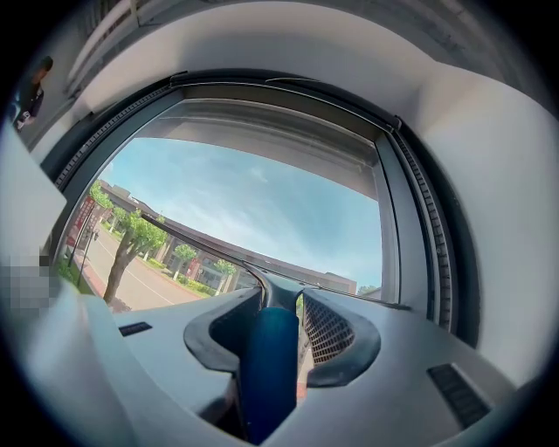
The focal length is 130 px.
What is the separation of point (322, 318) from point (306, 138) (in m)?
0.490

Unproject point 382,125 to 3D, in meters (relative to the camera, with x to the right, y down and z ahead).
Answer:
(0.270, -0.275, 0.259)

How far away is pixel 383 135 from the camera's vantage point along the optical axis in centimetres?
29.1

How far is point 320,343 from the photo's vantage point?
73mm

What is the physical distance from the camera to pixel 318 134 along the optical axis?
0.390 metres

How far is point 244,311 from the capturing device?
0.073 m

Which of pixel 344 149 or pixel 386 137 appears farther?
pixel 344 149

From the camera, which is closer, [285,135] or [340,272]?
[340,272]

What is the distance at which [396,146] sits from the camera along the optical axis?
244mm

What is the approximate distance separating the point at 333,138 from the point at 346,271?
41.8 cm

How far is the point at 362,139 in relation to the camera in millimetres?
354

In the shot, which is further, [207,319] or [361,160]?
[361,160]

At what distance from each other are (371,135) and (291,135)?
10.48 inches

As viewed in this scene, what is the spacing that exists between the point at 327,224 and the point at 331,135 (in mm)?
310

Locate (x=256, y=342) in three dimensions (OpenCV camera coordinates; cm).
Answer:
(-1.6, 7.1, 6.5)

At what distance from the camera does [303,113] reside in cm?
33.3

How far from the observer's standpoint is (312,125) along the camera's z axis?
1.210 ft
